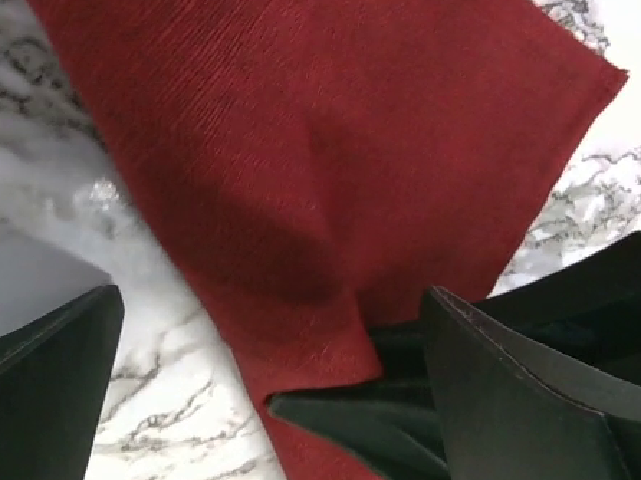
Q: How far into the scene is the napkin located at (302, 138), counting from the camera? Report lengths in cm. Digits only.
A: 15.2
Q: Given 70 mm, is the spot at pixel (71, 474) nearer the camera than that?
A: no
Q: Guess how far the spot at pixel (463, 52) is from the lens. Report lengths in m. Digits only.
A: 0.183
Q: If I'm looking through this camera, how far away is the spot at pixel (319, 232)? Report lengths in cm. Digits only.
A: 15.7
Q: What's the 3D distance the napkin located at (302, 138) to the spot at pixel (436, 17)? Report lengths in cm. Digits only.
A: 5.8
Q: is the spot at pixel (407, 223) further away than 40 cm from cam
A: no
